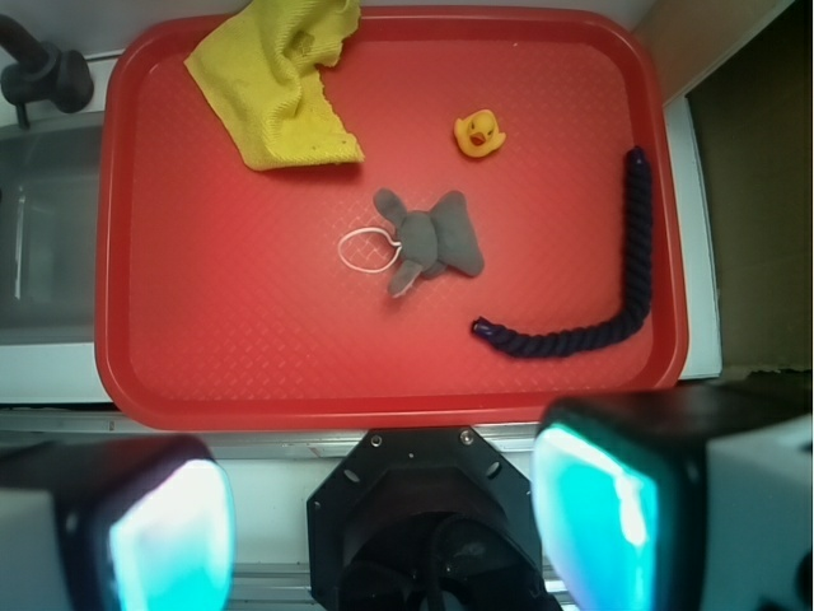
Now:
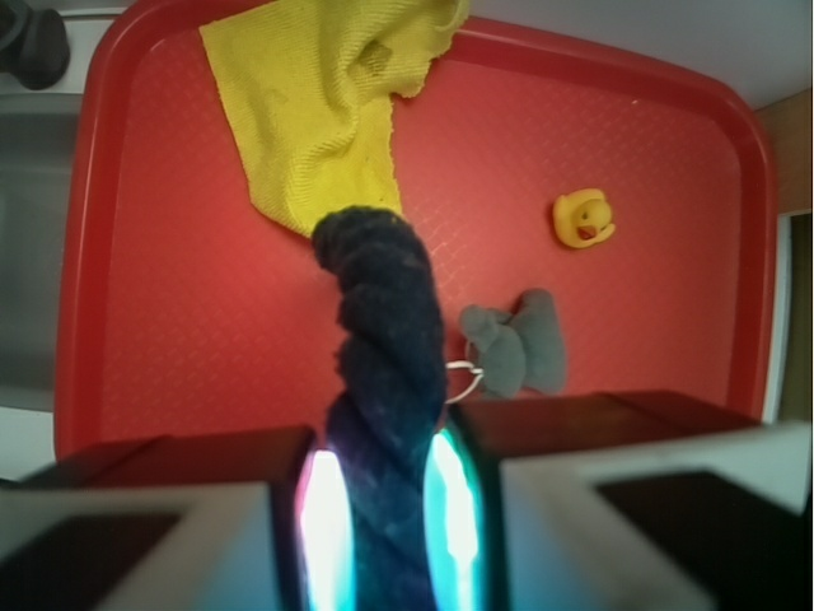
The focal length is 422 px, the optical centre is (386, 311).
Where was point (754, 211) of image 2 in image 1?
[639, 107]
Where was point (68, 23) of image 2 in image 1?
[89, 64]
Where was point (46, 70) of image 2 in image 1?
[77, 95]
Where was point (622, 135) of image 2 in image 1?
[508, 70]
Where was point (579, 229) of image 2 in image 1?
[471, 138]
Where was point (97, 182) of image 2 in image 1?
[118, 163]
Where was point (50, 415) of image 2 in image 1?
[92, 344]
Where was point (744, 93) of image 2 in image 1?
[612, 17]
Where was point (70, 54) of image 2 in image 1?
[94, 86]
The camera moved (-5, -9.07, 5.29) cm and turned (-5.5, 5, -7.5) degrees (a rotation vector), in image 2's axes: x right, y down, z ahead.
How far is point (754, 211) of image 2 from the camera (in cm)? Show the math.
Same point in image 1: (639, 107)
Lens distortion: too large to triangulate
Depth ≈ 24.0 cm
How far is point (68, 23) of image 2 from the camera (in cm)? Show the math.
Same point in image 1: (89, 64)
Lens distortion: too large to triangulate
Depth ≈ 21.4 cm
